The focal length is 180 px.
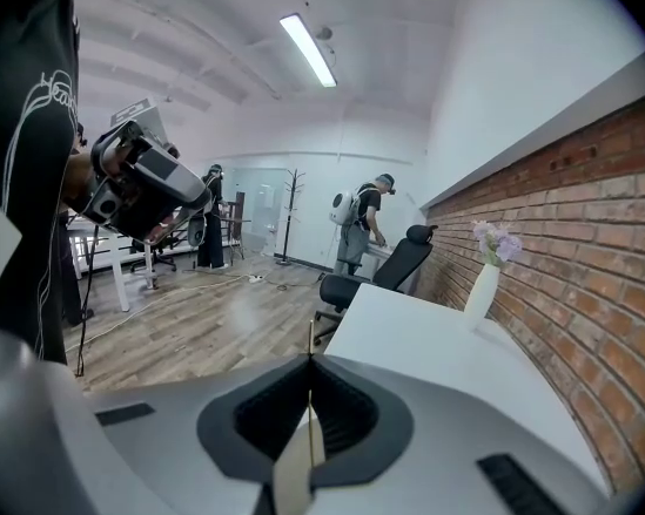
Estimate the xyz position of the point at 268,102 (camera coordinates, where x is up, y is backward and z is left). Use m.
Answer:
(3.321, -3.011, 1.084)

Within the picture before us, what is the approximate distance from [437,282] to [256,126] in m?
4.244

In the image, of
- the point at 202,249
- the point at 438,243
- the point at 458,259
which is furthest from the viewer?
the point at 202,249

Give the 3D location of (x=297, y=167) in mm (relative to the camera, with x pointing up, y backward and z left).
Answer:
(1676, -3078, 438)

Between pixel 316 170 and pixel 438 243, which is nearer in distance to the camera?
pixel 438 243

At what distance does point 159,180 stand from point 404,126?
3460mm

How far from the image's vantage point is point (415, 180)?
254.1cm

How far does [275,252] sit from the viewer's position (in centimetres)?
343.6

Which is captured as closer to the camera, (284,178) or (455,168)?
(455,168)

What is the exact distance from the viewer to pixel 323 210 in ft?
9.993

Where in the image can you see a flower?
(502, 246)

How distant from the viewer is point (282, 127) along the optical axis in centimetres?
302.6

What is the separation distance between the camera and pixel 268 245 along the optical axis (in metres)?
3.521

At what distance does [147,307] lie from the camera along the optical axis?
116.6cm

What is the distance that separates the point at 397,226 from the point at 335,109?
235.8 centimetres

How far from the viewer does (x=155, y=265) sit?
194.3 centimetres

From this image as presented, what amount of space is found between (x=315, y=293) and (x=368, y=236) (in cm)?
100.8

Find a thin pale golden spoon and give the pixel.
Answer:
(310, 419)

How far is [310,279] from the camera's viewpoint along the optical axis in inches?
109.50
